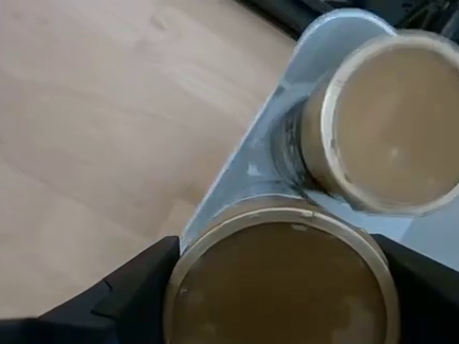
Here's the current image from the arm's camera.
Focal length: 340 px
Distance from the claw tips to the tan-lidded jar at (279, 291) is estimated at 3.3 centimeters.
